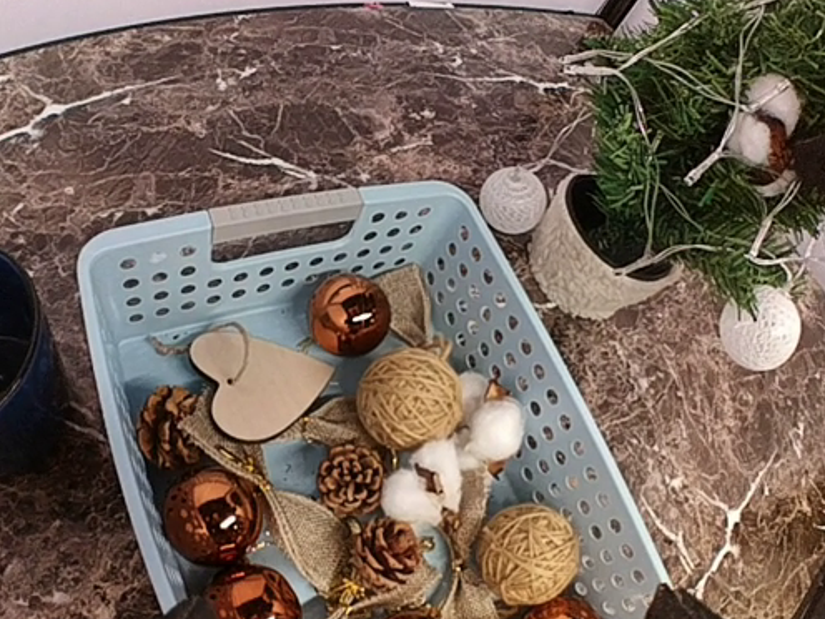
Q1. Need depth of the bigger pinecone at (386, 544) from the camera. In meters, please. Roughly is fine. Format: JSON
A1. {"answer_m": 0.25}

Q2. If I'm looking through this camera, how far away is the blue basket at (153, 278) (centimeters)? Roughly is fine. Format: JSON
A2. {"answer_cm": 26}

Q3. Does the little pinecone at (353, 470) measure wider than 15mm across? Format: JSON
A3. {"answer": true}

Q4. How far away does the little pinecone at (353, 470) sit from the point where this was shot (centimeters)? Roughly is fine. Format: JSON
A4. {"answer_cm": 27}

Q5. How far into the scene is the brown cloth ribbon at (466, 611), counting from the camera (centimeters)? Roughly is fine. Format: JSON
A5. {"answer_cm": 28}

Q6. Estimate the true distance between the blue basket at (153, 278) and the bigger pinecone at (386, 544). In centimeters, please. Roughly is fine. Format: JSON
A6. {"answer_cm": 17}

